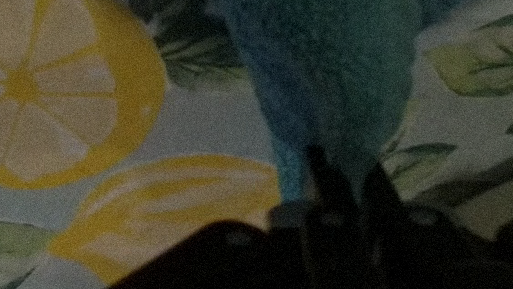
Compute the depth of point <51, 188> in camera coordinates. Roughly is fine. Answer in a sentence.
Measured from the camera, point <51, 188> is 217 millimetres away.

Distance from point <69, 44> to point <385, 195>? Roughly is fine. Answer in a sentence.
Between point <385, 195> and point <69, 44>, the distance is 99 millimetres.

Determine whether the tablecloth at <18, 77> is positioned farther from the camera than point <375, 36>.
yes

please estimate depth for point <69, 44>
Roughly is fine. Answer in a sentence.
The camera sees point <69, 44> at a depth of 185 millimetres.

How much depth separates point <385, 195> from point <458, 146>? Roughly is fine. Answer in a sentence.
Relative to point <385, 195>, point <458, 146> is further back by 104 millimetres.

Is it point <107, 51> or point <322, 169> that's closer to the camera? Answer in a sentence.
Checking point <107, 51> against point <322, 169>, the one with less depth is point <322, 169>.

